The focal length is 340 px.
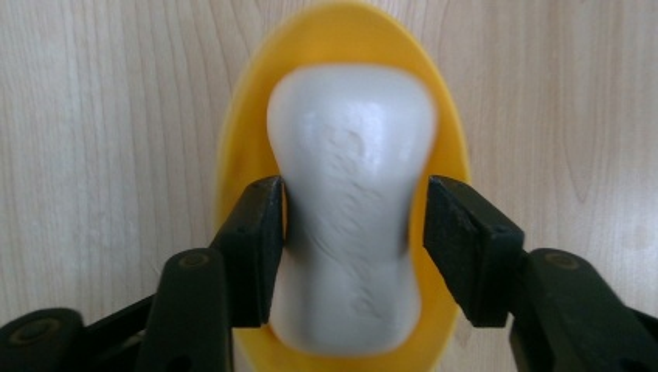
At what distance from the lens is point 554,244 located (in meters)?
0.17

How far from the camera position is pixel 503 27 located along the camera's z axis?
0.16 metres

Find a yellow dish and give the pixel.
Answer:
(249, 155)

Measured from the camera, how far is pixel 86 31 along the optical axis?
13.8cm

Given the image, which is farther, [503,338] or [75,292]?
[503,338]

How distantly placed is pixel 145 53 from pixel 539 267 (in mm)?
158

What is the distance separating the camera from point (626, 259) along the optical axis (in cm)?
17.1

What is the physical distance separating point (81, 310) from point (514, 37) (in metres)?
0.23

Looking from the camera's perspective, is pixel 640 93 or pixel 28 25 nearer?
pixel 28 25

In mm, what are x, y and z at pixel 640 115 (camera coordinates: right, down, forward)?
(156, -35, 168)

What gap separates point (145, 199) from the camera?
14.5cm

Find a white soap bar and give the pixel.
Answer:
(353, 192)

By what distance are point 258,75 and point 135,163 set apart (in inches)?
2.54

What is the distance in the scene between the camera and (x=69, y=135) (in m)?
0.14

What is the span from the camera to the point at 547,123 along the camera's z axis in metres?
0.16

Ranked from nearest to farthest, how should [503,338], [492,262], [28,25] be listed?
[492,262] < [28,25] < [503,338]

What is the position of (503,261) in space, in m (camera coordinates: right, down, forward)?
(0.035, 0.015, 0.067)

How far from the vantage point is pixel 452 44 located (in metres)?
0.16

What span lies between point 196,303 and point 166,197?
0.10m
